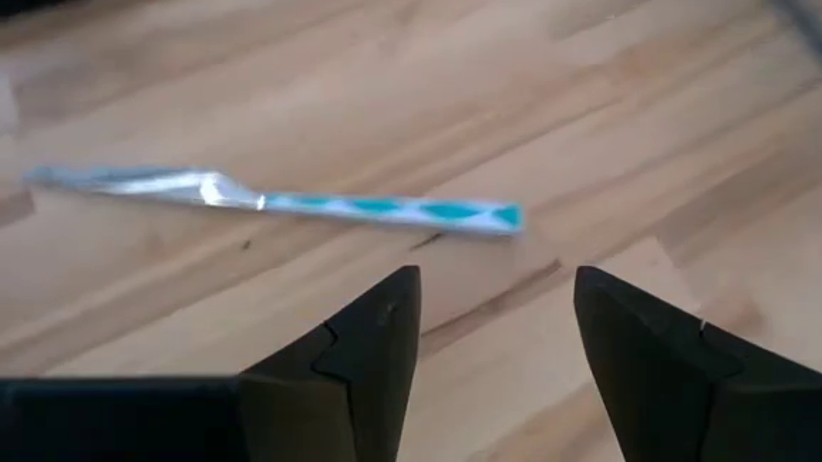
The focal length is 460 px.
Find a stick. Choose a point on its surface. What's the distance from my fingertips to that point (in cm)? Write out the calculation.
Where the fingertips would meet: at (501, 291), depth ≈ 11.0 cm
Stick: at (272, 202), depth ≈ 21.3 cm
Forward = object depth - fingertip depth = 21.3 - 11.0 = 10.3 cm
Right of the fingertips ≈ -9.6 cm
Down from the fingertips ≈ -2.3 cm
Distance = √(forward² + right² + down²) = √(10.3² + (-9.6)² + (-2.3)²) = 14.3 cm
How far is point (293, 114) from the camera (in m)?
0.228
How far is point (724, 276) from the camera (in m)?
0.225
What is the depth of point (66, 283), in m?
0.195
